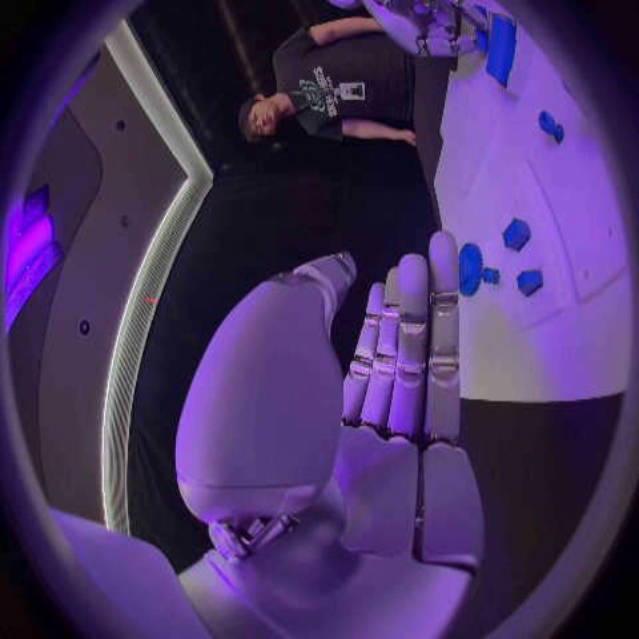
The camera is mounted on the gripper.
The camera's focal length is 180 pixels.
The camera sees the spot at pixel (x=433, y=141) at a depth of 0.302m.
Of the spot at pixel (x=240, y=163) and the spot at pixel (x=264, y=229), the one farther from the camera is the spot at pixel (x=240, y=163).
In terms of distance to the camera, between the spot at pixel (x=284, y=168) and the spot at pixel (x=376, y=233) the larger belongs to the spot at pixel (x=284, y=168).
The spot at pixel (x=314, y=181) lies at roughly 0.923m from the camera.
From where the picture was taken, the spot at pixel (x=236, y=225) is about 0.997m away.
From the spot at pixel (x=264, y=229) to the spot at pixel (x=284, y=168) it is 0.442m.
